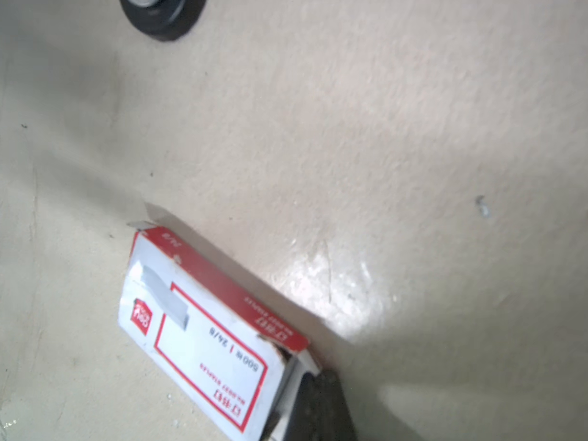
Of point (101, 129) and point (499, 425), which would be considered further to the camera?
point (101, 129)

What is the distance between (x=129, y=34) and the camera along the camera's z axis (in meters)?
0.12

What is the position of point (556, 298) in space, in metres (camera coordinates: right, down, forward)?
(0.057, 0.016, 0.066)

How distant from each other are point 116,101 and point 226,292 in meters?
0.09

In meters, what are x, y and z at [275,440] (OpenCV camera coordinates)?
(-0.006, 0.069, 0.111)

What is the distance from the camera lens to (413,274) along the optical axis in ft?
0.27

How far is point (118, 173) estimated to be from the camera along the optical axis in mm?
137

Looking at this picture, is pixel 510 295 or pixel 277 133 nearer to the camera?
pixel 510 295

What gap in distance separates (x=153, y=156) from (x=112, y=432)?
13.1cm

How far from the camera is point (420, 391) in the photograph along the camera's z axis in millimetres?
84

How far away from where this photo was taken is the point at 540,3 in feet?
0.20

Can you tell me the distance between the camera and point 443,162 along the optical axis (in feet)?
0.24

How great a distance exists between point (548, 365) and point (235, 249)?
8.9 centimetres

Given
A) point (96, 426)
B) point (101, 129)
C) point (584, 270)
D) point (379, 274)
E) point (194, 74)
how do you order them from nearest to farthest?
1. point (584, 270)
2. point (379, 274)
3. point (194, 74)
4. point (101, 129)
5. point (96, 426)

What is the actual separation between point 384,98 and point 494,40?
0.084 ft

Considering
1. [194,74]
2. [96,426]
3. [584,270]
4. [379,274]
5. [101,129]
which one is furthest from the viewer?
[96,426]

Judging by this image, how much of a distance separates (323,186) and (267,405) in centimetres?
6.2

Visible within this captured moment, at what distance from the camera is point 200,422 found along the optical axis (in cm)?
13.2

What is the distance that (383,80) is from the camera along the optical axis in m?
0.08

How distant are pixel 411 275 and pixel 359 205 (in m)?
0.02

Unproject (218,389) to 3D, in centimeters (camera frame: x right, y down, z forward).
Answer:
(-2.3, 5.0, 10.5)

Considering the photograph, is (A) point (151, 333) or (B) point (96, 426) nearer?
(A) point (151, 333)

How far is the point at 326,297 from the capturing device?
95 millimetres
